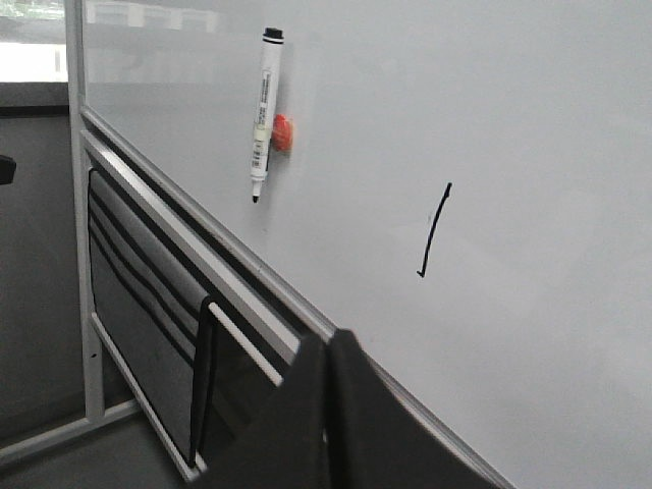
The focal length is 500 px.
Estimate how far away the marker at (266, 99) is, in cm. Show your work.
Actual span ≈ 13.5 cm
Edge pixels: (256, 201), (274, 29)
Span in pixels = √((274 − 256)² + (201 − 29)²) = 173 px
Distance from the camera = focal length × actual span ÷ span in pixels = 500 × 13.5 ÷ 173 = 39.0 cm
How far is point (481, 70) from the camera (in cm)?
26.5
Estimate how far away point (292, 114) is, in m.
0.393
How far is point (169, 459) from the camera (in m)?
1.134
